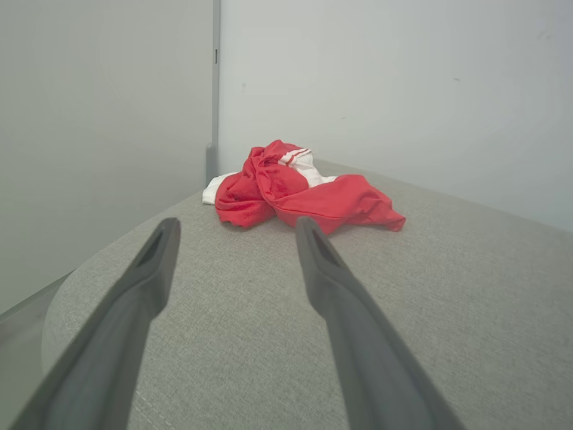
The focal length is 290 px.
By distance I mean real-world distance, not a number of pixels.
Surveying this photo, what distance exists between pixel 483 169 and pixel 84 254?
2.977 ft

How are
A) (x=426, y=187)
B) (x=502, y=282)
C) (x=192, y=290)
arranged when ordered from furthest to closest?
(x=426, y=187)
(x=502, y=282)
(x=192, y=290)

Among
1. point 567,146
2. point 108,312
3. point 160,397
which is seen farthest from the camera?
point 567,146

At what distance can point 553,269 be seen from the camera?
0.346 meters

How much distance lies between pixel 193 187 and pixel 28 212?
18.50 inches

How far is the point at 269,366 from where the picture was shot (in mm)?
225

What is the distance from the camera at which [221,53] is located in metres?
0.806

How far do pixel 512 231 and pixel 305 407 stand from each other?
14.53 inches

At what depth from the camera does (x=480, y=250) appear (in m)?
0.360

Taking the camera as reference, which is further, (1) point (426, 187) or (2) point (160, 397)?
(1) point (426, 187)

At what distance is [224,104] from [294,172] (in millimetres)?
625

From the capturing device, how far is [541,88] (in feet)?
1.795

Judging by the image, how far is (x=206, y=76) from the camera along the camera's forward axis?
792 mm

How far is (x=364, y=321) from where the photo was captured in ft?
0.225

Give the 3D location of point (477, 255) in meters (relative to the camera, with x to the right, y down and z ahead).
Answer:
(0.211, 0.045, 0.351)

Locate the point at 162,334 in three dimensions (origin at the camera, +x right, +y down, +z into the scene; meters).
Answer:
(-0.106, 0.103, 0.239)

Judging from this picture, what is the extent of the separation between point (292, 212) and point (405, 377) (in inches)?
10.72

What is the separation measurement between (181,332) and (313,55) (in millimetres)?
684

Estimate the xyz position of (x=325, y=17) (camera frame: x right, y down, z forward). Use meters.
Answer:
(0.088, -0.445, 0.653)

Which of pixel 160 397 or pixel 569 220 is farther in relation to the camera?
pixel 569 220

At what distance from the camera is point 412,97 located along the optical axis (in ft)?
2.122

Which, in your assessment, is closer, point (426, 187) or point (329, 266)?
point (329, 266)

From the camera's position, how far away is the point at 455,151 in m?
0.653
